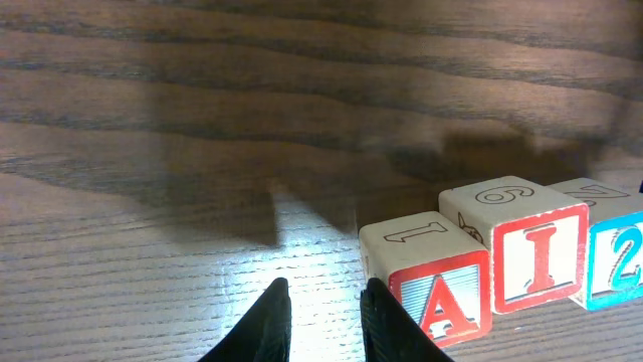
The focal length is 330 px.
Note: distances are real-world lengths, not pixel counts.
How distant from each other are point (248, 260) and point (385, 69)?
0.08 m

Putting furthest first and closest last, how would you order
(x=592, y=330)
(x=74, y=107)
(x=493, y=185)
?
(x=592, y=330)
(x=493, y=185)
(x=74, y=107)

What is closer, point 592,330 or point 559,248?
point 559,248

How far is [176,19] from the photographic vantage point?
88 millimetres

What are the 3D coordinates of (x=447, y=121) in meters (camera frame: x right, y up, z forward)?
(0.041, 0.020, 0.108)

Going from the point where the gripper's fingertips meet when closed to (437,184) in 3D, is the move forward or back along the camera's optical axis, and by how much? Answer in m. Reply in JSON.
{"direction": "forward", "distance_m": 0.018}

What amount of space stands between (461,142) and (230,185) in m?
0.08

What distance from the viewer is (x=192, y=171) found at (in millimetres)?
99

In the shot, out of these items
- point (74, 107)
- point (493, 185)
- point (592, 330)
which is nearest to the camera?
point (74, 107)

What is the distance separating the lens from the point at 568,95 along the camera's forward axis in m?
0.11

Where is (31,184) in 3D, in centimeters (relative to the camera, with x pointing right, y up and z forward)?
(-8.4, -0.1, 9.2)

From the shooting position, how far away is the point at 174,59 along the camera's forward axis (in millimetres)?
90

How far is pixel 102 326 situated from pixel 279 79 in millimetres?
99

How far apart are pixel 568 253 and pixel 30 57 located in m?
0.15

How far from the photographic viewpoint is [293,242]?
11.0 centimetres

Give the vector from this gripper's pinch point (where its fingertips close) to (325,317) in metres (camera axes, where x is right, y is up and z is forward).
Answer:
(0.001, -0.016, 0.025)

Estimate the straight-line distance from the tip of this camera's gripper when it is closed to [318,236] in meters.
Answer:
0.02

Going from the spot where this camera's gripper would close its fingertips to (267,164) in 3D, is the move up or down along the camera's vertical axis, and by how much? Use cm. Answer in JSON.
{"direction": "up", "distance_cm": 3.9}

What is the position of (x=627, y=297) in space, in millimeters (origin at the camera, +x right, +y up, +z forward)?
(93, -36, 99)

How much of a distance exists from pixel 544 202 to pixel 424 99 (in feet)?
0.15

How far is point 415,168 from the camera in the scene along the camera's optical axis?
0.11 metres

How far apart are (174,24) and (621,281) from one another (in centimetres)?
14.9

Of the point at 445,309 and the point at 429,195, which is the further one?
the point at 429,195

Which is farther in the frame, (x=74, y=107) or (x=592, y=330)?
(x=592, y=330)

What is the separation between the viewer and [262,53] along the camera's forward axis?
94 mm

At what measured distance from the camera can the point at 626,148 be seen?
0.12 meters

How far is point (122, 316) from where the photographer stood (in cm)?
10.7
